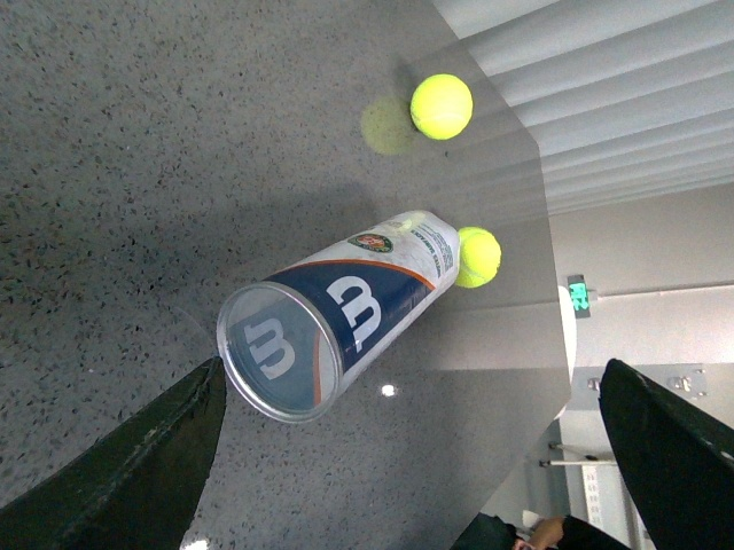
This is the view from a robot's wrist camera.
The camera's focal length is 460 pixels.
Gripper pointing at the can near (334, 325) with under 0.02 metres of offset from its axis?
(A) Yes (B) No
(B)
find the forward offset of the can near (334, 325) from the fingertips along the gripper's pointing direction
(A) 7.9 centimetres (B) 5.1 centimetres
(A)
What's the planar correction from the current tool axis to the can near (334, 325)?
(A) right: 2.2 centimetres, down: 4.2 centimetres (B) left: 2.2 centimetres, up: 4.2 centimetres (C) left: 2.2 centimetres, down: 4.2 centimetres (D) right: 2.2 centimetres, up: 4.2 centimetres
(C)
